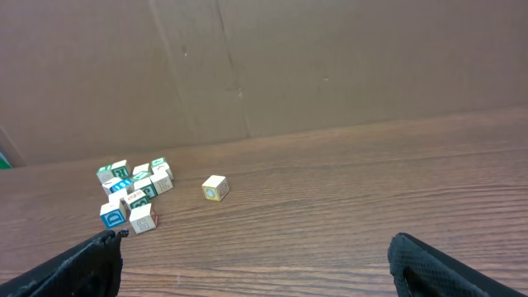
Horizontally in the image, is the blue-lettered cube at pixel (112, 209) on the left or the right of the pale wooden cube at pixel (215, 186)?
left
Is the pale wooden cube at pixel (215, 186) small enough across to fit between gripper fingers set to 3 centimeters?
no
